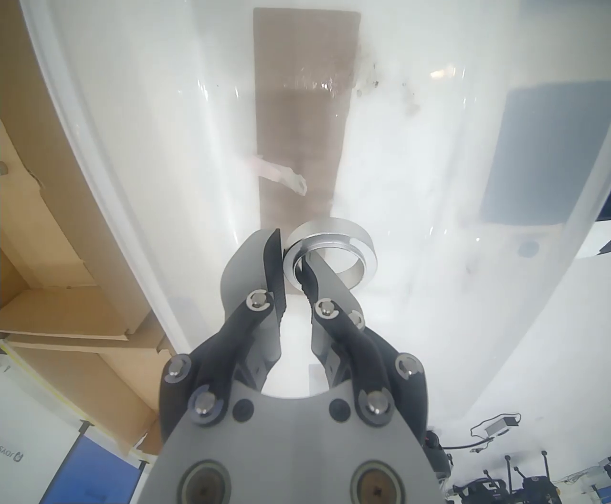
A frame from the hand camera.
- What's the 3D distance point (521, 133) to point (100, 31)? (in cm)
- 29.3 cm
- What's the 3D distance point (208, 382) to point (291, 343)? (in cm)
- 23.3 cm
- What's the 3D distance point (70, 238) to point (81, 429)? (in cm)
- 440.2 cm
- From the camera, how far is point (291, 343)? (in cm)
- 28.4 cm
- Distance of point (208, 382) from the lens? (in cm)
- 6.5 cm
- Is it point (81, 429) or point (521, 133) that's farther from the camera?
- Point (81, 429)
